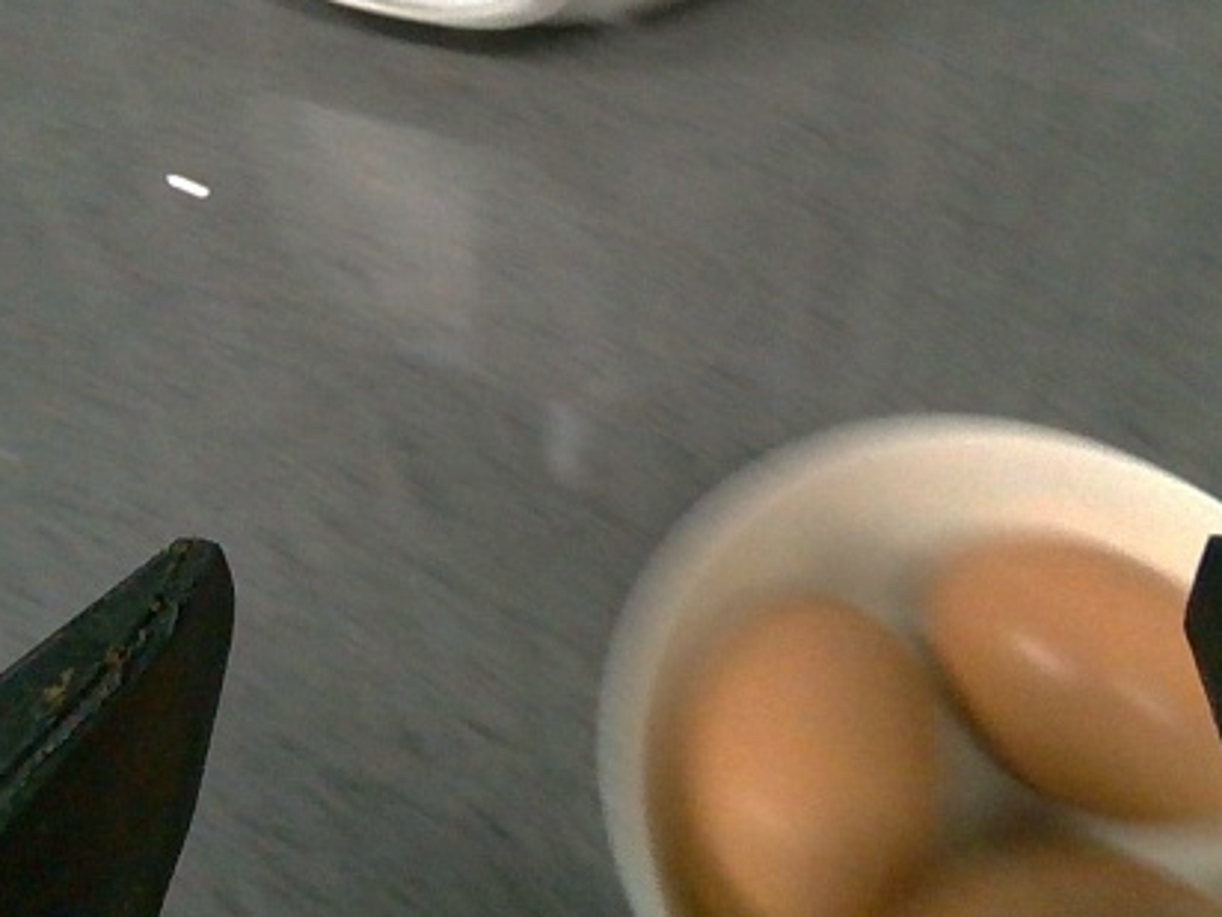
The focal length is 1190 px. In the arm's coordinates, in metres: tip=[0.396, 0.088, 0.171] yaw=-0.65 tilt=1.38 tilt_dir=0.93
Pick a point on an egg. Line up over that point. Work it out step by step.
Egg: pixel (805, 767)
Spot straight below the gripper: below the picture
Offset right in the picture ≈ 0.019 m
Offset up in the picture ≈ 0.032 m
Picture right, in the arm's axes = (cos(yaw), sin(yaw)) = (cos(-0.65), sin(-0.65)) = (0.796, -0.605)
Picture up, in the arm's axes = (-sin(yaw), cos(yaw)) = (0.605, 0.796)
Move = offset right · picture right + offset up · picture up = 0.019 · (0.796, -0.605) + 0.032 · (0.605, 0.796) = (0.034, 0.014) m
New position = tip + move = (0.396, 0.088) + (0.034, 0.014) = (0.430, 0.102) m
Distance to move = √(0.034² + 0.014²) = 0.037 m
Lined up to begin with (within 0.02 m)? 0.037 ≥ 0.02, so no
